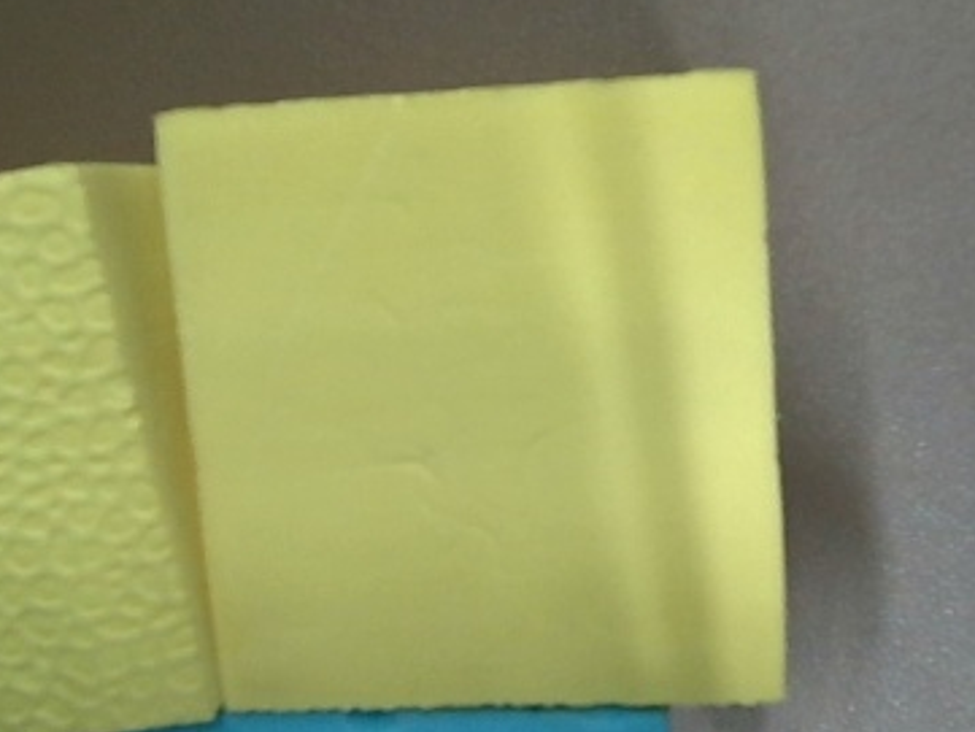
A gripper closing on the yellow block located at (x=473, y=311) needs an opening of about 0.057 m.
